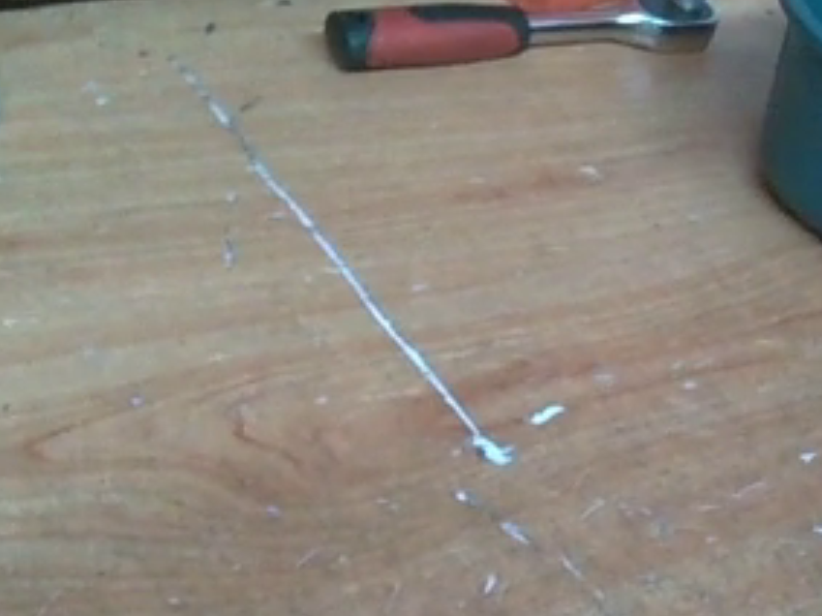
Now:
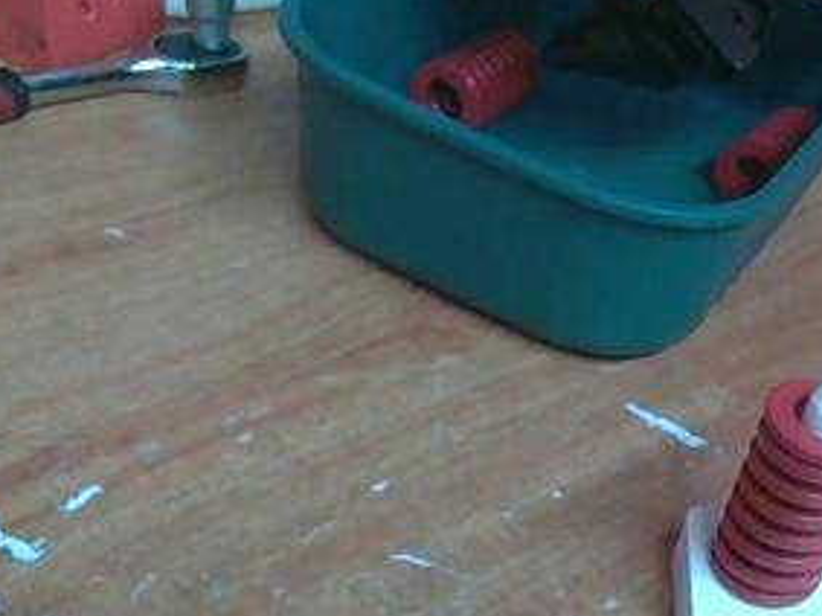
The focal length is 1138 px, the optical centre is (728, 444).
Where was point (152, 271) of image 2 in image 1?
[618, 212]
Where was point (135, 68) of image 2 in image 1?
[621, 20]
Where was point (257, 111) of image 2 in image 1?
[718, 74]
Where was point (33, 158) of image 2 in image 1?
[525, 92]
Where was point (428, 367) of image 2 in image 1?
out of view
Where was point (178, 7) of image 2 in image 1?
out of view
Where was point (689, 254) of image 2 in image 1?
out of view
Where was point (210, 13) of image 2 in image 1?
out of view
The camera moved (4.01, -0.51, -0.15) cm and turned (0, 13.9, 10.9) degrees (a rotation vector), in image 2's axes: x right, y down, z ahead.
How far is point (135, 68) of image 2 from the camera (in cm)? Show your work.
Same point in image 1: (621, 20)
Lens distortion: too large to triangulate
Depth by eye ≈ 38.8 cm
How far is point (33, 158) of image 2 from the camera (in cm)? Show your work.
Same point in image 1: (525, 92)
Lens distortion: too large to triangulate
Depth by eye ≈ 35.2 cm
